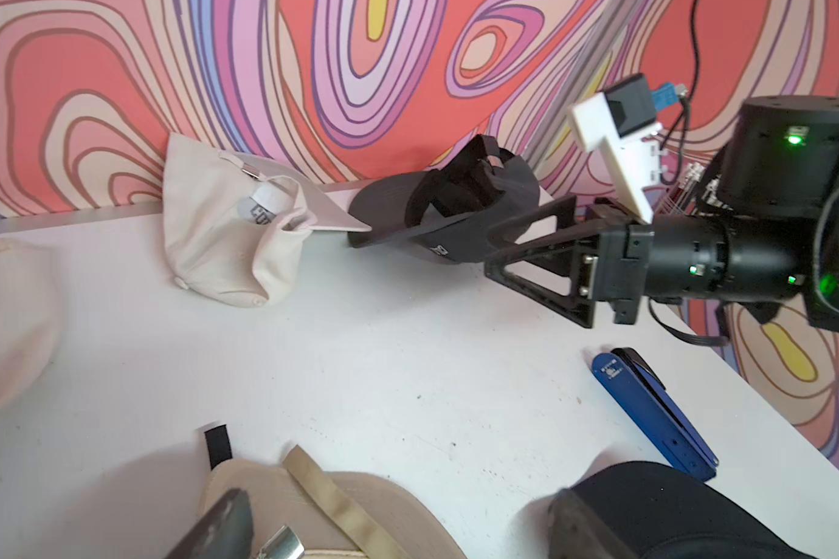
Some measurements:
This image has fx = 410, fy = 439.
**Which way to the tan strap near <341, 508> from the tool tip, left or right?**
left

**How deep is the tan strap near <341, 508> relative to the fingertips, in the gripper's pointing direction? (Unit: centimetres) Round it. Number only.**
12

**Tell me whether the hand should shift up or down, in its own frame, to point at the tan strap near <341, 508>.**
down

